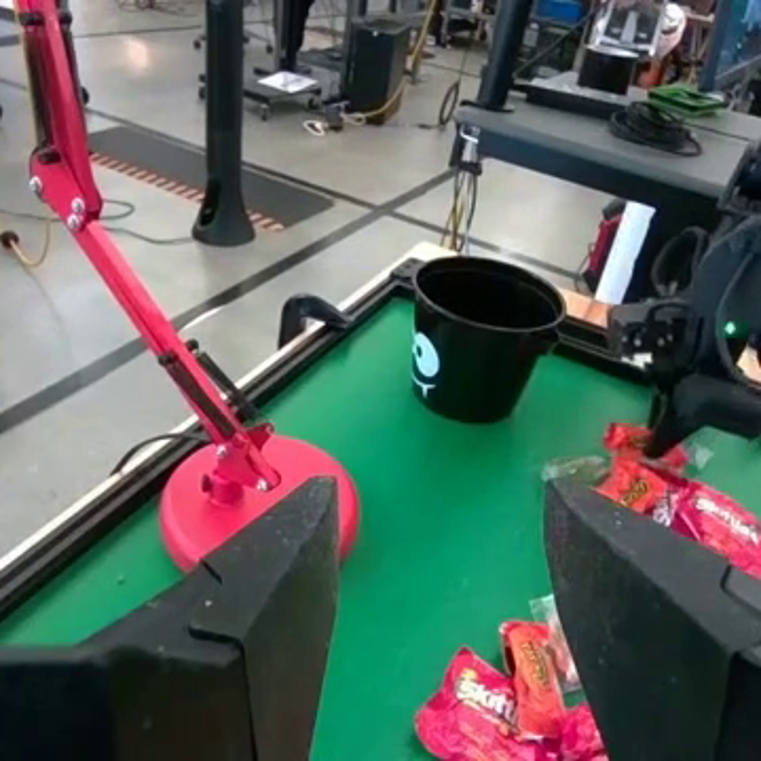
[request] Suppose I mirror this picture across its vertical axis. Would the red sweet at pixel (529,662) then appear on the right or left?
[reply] left
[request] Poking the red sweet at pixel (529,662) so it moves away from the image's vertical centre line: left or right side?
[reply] left
